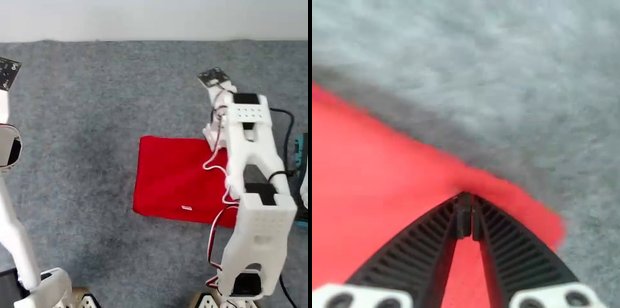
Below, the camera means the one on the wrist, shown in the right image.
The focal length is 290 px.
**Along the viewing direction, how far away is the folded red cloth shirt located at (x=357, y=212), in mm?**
About 141 millimetres.

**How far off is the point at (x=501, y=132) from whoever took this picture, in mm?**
About 134 millimetres.

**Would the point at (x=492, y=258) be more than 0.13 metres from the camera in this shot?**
No.

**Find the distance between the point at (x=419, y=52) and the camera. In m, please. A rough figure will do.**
About 0.12 metres.

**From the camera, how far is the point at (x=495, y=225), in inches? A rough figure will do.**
About 4 inches.

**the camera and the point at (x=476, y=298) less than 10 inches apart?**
Yes.

